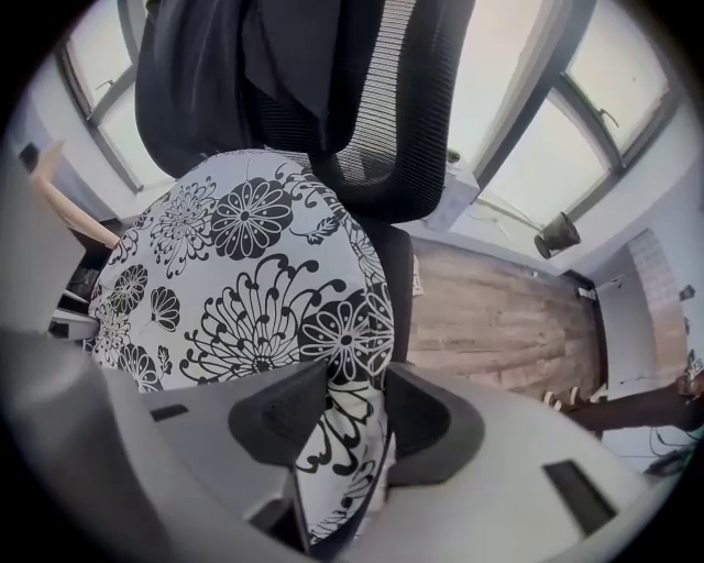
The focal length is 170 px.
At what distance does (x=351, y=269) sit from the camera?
0.105m

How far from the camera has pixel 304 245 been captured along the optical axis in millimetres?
110

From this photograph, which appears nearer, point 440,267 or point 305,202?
point 305,202

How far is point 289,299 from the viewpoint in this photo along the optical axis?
10.6cm

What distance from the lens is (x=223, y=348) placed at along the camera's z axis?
0.324 ft

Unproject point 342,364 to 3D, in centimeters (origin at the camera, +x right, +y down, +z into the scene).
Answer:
(-0.9, 5.6, 10.4)

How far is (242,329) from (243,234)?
0.075m

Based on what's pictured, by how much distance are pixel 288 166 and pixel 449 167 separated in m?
0.540

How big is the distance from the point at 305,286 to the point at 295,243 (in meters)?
0.032

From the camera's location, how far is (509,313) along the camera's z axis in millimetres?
626

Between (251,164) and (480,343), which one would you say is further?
(480,343)

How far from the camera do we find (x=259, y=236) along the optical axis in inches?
4.56

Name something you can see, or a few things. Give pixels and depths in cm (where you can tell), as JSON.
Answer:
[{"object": "mesh backrest", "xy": [395, 120]}, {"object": "cushion", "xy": [254, 287], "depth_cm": 11.0}]

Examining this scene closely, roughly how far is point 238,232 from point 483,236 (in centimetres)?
92.0

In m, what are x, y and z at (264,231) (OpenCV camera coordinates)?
(-0.071, -0.038, 0.116)

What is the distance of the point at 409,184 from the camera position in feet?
0.440

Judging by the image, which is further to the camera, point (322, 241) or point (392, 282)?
point (392, 282)

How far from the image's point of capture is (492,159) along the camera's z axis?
500 millimetres
